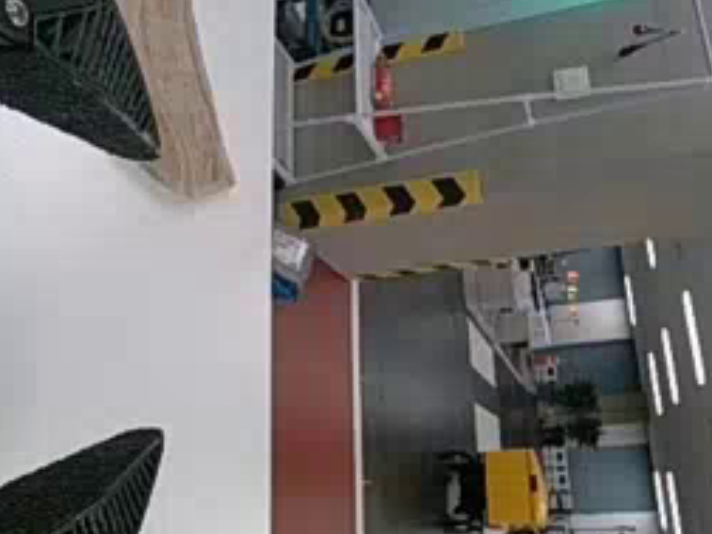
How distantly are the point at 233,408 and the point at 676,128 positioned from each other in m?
1.998

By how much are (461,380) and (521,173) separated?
427.5 cm

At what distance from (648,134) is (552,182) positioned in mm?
348

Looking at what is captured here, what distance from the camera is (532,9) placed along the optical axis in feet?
7.670

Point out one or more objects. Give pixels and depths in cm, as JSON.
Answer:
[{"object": "towel", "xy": [176, 83], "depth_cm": 42.7}]

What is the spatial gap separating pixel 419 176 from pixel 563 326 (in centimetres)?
1299.3

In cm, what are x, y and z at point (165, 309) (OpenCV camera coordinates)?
(-12.2, 2.8, 40.2)

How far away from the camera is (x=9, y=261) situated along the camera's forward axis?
0.300 metres

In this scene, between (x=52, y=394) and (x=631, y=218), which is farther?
(x=631, y=218)

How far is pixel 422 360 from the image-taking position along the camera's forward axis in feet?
14.834

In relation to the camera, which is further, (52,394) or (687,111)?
(687,111)

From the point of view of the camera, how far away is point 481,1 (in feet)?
7.834

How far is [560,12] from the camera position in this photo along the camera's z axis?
229.7 centimetres

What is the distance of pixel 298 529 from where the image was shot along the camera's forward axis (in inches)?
89.11

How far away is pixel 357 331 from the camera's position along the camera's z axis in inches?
127.01

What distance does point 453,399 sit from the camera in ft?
18.243

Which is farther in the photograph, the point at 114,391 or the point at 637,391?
the point at 637,391

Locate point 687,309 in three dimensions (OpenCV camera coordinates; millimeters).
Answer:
(4486, 571, 7967)
